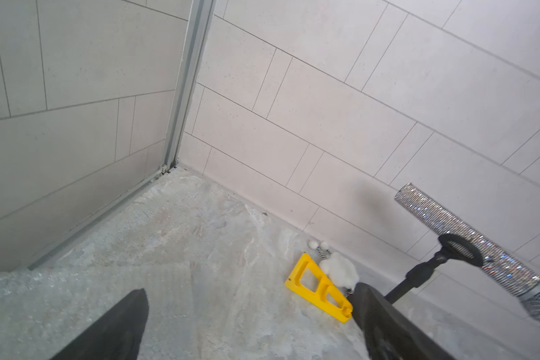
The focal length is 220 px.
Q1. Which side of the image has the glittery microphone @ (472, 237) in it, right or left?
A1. right

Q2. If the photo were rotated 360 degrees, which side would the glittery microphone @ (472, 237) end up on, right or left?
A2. right

